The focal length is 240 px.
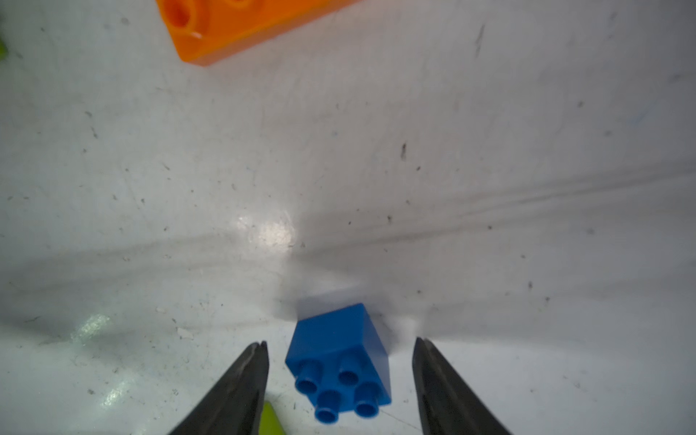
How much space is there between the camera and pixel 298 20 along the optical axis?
0.209 ft

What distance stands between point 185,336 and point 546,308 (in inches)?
6.18

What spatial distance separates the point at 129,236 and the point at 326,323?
0.288ft

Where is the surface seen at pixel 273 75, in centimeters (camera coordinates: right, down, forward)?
(-2.0, -4.0, 7.3)

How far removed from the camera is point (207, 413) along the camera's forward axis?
0.203ft

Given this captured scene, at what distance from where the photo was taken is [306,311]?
4.13 inches

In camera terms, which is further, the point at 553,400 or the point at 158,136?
the point at 553,400

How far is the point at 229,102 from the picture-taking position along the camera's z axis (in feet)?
0.25

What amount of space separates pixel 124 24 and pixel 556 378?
0.644ft

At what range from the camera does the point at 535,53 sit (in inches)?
2.52

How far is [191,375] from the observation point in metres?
0.13

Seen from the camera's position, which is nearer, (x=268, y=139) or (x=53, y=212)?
(x=268, y=139)

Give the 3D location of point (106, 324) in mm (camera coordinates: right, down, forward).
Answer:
(-118, 50, 123)

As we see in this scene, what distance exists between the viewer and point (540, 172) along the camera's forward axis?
0.07 m

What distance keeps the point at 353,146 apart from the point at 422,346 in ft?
0.25

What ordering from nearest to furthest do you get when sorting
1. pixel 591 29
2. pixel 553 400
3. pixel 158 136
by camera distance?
pixel 591 29, pixel 158 136, pixel 553 400

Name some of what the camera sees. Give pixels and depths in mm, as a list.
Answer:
- long orange brick (241,26): 61 mm

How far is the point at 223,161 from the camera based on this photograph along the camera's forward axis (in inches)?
3.34
